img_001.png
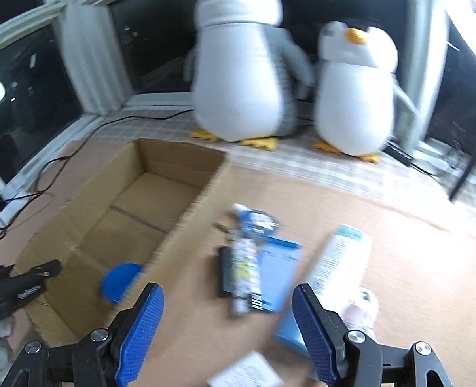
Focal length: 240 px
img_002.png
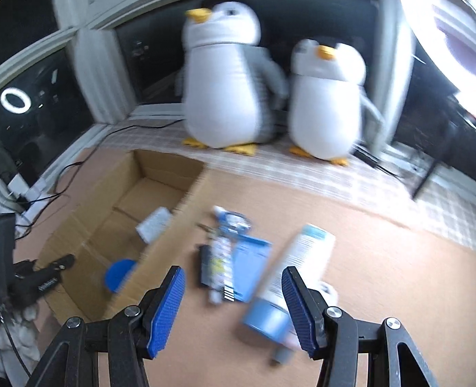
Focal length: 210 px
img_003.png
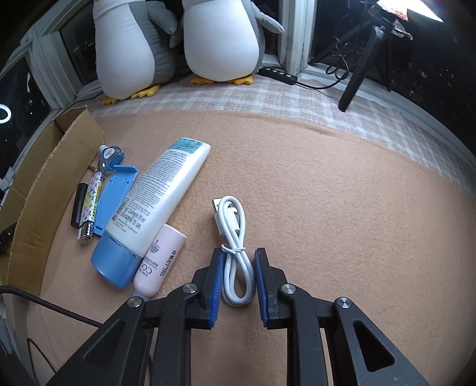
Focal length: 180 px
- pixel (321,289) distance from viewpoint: 12 cm
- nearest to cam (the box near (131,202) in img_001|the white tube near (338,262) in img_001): the white tube
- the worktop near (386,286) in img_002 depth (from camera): 19 cm
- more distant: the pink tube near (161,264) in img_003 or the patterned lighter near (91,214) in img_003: the patterned lighter
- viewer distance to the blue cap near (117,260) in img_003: 10 cm
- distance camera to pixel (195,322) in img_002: 19 cm
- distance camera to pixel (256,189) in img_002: 32 cm
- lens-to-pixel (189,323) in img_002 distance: 19 cm
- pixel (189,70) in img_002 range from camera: 32 cm
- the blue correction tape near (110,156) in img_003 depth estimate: 16 cm
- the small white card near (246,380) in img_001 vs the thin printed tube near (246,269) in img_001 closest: the small white card
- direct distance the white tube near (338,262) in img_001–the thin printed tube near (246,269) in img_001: 9 cm
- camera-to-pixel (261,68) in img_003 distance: 26 cm
